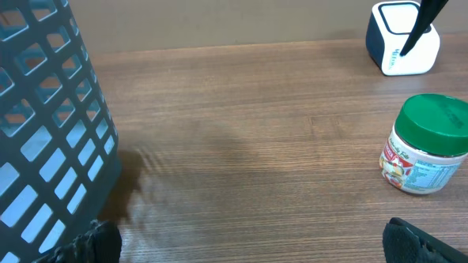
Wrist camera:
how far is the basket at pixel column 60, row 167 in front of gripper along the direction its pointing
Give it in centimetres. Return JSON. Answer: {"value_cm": 10.3}
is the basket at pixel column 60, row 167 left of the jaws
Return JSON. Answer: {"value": true}
